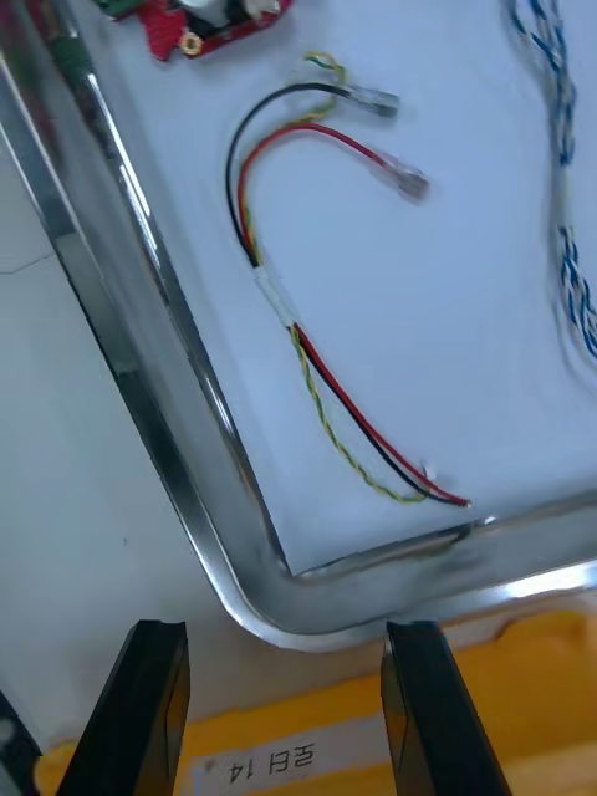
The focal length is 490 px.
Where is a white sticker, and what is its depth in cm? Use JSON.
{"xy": [357, 741], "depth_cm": 20.0}
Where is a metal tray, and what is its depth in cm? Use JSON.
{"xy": [77, 167], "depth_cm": 15.9}
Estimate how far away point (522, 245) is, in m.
0.17
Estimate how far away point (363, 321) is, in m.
0.18
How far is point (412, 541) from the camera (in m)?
0.20
